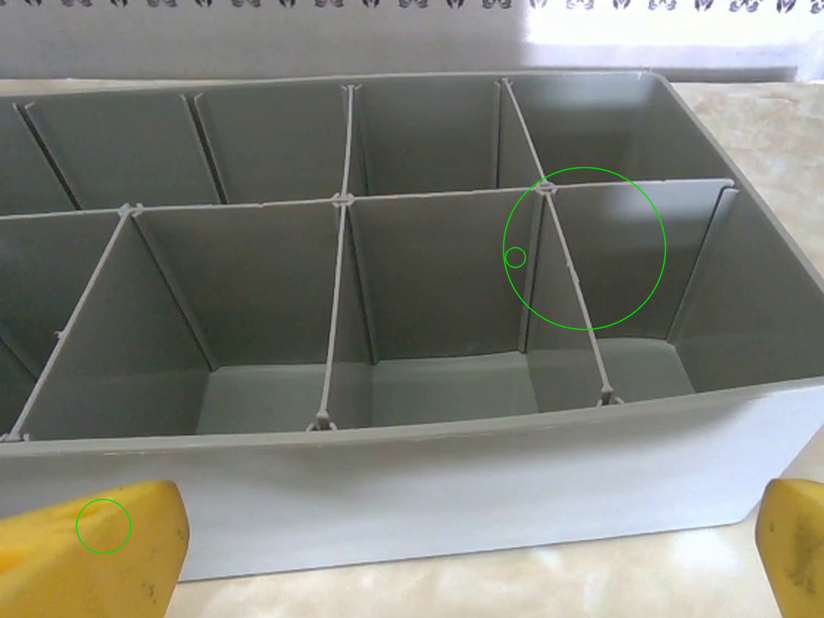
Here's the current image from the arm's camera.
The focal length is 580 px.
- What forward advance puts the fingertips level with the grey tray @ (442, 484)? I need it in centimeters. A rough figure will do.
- approximately 3 centimetres
